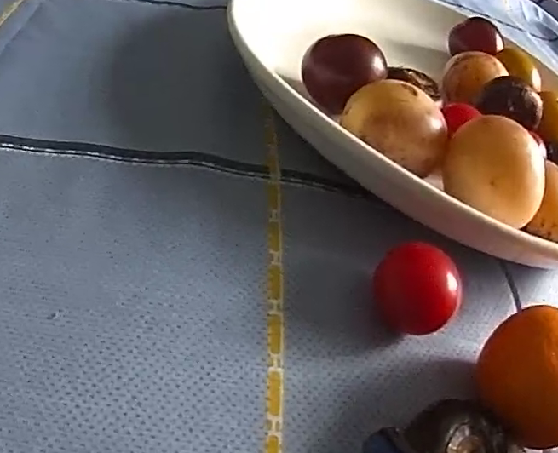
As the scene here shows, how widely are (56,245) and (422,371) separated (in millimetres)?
134

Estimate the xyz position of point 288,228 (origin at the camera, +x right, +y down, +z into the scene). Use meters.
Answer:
(0.004, 0.001, 0.201)

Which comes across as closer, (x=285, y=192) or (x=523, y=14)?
(x=285, y=192)

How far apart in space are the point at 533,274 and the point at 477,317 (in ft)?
0.170

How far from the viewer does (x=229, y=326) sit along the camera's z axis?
0.164 meters

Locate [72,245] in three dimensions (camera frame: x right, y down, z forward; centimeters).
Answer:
(-7.0, 0.6, 16.9)

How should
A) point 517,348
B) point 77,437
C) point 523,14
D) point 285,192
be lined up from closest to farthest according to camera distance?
point 77,437 < point 517,348 < point 285,192 < point 523,14

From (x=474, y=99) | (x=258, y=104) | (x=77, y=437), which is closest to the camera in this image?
(x=77, y=437)

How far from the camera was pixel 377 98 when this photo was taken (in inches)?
8.19

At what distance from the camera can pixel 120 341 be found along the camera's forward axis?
5.91 inches

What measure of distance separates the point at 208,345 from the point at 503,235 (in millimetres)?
112

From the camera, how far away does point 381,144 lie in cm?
20.5

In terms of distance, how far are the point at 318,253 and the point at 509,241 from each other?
7.3 cm

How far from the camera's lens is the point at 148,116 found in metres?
0.229

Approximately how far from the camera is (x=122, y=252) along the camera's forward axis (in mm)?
173

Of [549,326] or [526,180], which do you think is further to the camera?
[526,180]

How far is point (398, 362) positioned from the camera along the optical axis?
17.2cm

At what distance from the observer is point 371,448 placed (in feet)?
0.362

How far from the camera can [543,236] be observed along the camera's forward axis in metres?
0.220

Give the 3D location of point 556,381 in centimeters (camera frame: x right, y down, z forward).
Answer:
(8.7, 4.2, 13.9)

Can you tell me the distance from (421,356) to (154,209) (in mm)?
110

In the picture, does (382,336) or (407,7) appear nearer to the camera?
(382,336)

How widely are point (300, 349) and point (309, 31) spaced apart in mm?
212
